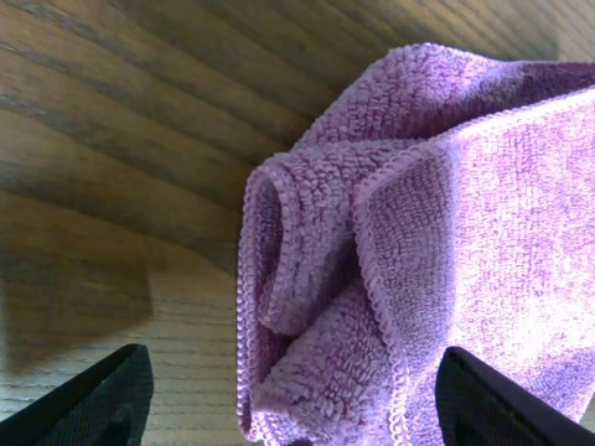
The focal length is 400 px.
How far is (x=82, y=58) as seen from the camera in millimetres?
93

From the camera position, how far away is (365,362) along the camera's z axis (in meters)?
0.094

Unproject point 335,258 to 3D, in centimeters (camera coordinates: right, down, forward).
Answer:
(0.9, 0.9, 9.8)

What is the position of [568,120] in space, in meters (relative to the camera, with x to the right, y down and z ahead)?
(0.087, -0.033, 0.130)

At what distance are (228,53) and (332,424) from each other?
97 mm

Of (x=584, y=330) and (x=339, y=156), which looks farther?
(x=584, y=330)

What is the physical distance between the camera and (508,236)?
0.130 meters

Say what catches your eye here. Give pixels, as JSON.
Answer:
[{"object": "cloth", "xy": [450, 236]}]

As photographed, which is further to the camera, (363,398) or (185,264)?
(185,264)

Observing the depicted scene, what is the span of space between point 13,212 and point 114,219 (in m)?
0.022

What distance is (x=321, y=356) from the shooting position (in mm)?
94

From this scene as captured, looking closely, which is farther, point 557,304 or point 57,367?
point 557,304

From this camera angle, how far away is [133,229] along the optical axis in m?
0.104

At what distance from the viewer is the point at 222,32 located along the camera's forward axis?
108 millimetres

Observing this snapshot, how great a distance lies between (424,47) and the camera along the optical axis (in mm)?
124

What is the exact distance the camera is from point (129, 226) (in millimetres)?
104

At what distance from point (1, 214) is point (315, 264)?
0.239 ft

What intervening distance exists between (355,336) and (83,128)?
0.082 meters
